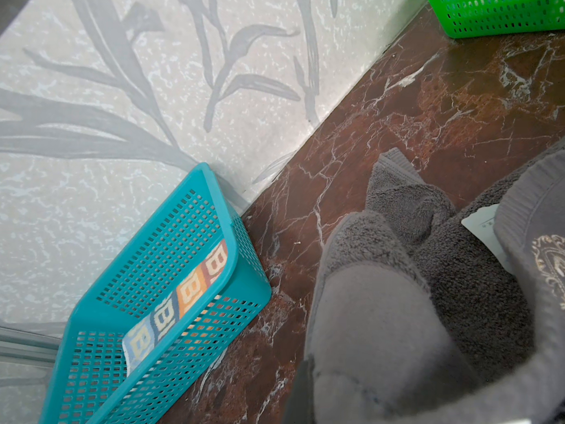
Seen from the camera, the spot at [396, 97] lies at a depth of 39.7cm.
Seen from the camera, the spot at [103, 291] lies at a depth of 52.0cm.
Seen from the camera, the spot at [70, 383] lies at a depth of 43.3cm.
